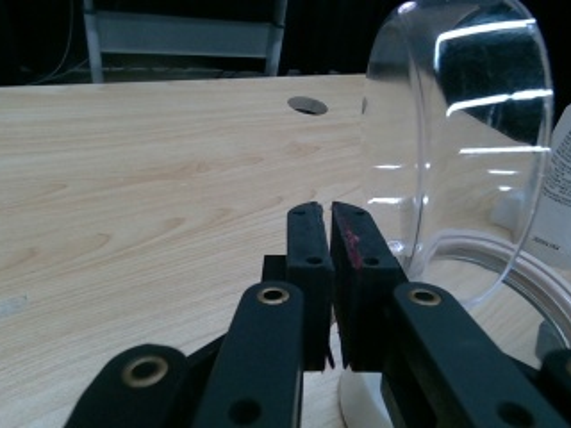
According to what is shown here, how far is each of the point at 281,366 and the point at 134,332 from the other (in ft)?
0.585

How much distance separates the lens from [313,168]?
0.363m

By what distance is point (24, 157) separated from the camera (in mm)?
299

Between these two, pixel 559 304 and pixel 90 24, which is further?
pixel 90 24

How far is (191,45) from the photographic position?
5.012ft

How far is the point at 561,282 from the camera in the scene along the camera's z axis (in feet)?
0.512

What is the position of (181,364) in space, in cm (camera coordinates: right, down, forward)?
(-1.5, 2.2, 5.6)

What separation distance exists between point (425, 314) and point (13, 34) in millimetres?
1551

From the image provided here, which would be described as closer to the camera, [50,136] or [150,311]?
[150,311]

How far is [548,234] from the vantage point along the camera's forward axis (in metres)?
0.319

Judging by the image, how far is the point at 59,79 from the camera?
1.481 meters

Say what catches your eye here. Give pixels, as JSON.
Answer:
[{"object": "lid", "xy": [454, 134]}]

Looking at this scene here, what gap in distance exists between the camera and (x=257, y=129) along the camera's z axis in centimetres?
40.0

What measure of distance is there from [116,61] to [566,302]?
162.7 cm

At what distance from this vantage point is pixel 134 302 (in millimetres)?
221

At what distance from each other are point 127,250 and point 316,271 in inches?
7.96

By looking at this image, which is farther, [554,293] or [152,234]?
[152,234]

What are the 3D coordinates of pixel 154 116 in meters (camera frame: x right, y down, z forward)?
(-0.129, -0.096, 0.382)
